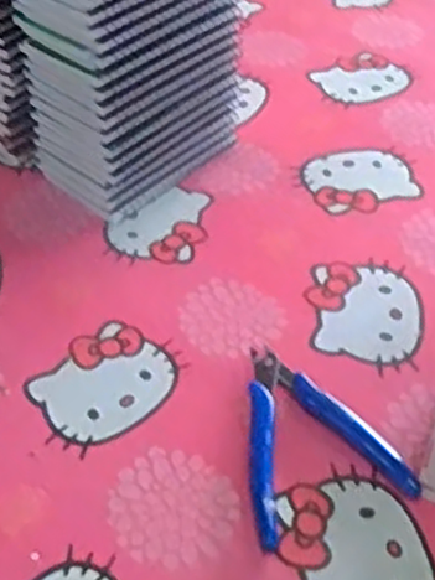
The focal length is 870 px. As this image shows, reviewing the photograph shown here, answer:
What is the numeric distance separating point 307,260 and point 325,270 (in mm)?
15

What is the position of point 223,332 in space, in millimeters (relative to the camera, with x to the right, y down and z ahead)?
(4, 25, 549)

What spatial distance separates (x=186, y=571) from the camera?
44.6cm

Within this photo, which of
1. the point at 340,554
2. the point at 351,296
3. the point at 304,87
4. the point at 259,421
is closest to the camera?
the point at 340,554

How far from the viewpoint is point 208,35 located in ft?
1.947

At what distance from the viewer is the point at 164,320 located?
0.555m

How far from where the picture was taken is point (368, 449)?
485 mm

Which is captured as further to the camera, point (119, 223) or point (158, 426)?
point (119, 223)

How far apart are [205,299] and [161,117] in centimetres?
13.5

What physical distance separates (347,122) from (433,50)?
0.469 feet

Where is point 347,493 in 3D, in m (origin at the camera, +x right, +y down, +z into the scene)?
(0.067, 0.103, 0.468)

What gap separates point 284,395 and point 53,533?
14.3cm

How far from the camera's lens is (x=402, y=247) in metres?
0.588

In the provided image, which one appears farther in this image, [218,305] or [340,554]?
[218,305]

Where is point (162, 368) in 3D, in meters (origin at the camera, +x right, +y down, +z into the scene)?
(-0.033, 0.046, 0.532)

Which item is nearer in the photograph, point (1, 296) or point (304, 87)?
point (1, 296)

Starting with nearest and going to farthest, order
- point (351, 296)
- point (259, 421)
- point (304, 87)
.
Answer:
1. point (259, 421)
2. point (351, 296)
3. point (304, 87)

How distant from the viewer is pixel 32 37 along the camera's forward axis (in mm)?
583

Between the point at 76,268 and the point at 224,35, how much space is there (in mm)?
197

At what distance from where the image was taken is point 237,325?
55.2 cm

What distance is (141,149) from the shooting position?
60.3 cm

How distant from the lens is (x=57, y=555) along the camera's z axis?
17.86 inches

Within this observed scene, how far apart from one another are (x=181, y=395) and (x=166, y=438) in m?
0.029
